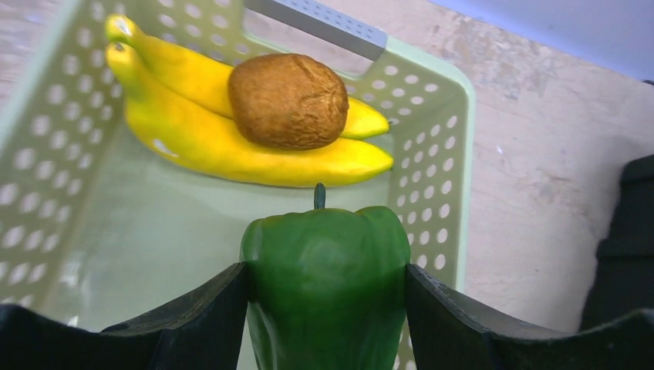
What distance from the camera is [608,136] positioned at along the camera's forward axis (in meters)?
0.386

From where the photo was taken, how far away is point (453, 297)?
9.8cm

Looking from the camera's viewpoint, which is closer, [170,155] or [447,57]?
[170,155]

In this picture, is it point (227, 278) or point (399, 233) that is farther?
point (399, 233)

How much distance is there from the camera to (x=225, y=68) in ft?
0.654

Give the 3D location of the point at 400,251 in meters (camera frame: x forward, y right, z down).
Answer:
(0.133, 0.027, 0.025)

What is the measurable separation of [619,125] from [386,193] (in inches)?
13.45

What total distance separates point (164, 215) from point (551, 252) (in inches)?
13.13

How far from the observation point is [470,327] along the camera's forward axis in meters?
0.075

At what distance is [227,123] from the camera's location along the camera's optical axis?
7.60 inches

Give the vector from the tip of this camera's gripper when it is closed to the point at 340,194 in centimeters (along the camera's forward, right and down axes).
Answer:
(10.2, 0.8, -3.2)

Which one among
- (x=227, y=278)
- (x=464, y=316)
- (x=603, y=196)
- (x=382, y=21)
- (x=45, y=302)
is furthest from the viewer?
(x=603, y=196)

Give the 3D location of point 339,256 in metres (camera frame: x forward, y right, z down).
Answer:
(0.116, 0.002, 0.023)

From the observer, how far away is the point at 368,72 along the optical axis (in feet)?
0.687

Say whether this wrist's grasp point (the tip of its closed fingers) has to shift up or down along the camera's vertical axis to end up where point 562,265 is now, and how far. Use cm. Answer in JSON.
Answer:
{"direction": "down", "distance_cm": 3.7}

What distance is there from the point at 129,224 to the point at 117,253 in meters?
0.018

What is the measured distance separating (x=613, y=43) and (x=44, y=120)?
522mm

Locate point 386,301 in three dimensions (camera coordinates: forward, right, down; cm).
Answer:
(12.5, 2.0, 4.2)

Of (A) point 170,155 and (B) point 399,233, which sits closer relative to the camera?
(B) point 399,233

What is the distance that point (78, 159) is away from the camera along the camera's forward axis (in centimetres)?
17.1

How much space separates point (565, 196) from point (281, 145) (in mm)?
309

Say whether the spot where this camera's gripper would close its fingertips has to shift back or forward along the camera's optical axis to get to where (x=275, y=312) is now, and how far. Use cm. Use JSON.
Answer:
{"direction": "back", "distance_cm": 3.0}

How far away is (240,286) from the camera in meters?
0.116

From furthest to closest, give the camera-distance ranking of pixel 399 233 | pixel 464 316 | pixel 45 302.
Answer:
1. pixel 45 302
2. pixel 399 233
3. pixel 464 316

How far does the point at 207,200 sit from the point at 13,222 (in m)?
0.094

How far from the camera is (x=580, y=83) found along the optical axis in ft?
1.275

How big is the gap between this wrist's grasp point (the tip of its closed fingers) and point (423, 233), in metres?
0.087
